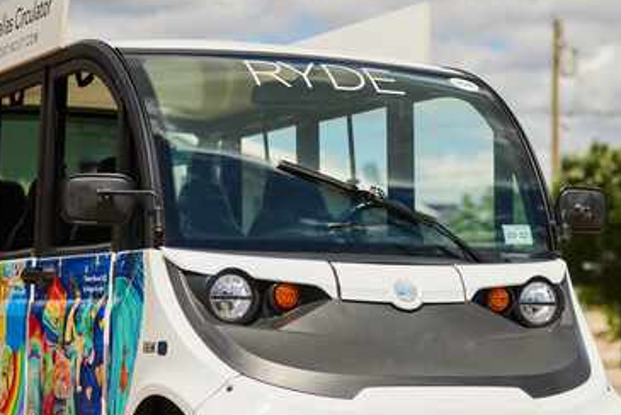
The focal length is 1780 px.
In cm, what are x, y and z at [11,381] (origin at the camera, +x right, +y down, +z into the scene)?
(-130, 76, 785)

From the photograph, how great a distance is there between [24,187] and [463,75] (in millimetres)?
2028

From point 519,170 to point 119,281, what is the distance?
169 centimetres

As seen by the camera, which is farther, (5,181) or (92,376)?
(5,181)

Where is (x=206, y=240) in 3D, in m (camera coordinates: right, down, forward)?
(-0.37, 0.12, 6.46)

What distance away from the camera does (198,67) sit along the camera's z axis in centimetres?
705

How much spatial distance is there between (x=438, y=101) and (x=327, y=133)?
62 cm

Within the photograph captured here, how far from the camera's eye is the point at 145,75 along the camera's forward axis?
6.89 m

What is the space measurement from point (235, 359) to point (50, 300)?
1626 mm

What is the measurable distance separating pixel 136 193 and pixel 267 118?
0.74 meters

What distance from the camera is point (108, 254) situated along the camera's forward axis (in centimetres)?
689

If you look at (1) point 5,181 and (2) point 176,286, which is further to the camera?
(1) point 5,181

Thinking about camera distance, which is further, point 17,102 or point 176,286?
point 17,102

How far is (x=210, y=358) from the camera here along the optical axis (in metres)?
6.08

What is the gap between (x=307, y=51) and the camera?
292 inches

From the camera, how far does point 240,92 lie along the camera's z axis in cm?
702

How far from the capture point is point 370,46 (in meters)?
7.87

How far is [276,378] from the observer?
5.99m

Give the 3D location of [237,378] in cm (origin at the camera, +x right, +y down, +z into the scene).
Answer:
(-25, 57, 600)

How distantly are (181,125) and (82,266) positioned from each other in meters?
0.76

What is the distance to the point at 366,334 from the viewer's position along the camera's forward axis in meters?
6.21
